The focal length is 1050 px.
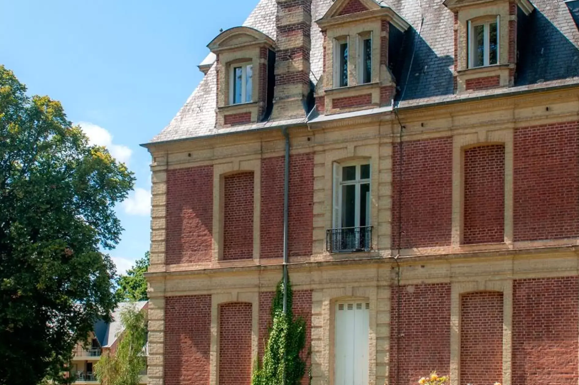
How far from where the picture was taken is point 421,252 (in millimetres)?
22200

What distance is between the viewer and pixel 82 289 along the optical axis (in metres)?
42.7

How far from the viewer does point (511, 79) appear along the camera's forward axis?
852 inches

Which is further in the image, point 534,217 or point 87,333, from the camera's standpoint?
point 87,333

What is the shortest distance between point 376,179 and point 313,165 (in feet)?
5.37

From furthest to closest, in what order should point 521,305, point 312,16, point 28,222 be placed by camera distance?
point 28,222 → point 312,16 → point 521,305

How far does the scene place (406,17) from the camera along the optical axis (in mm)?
24471

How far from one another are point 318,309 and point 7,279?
800 inches

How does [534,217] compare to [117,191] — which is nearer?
[534,217]

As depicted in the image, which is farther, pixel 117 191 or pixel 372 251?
pixel 117 191

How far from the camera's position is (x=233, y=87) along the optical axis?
25.4 metres

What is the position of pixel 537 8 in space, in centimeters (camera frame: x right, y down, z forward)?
(535, -397, 2270)

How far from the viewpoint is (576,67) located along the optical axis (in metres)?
21.2

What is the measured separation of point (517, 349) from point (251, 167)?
24.6 ft

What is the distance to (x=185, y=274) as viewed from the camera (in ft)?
82.4

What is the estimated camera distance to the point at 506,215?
842 inches

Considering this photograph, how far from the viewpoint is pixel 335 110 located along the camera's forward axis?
2357 cm

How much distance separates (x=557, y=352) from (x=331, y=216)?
18.8 feet

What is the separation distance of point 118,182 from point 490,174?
84.5ft

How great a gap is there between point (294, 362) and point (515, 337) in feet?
16.5

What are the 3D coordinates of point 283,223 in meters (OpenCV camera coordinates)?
(-0.13, 0.71, 24.08)

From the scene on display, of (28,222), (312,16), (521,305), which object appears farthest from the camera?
(28,222)

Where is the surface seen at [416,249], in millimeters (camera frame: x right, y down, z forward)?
(2673, 1198, 22304)
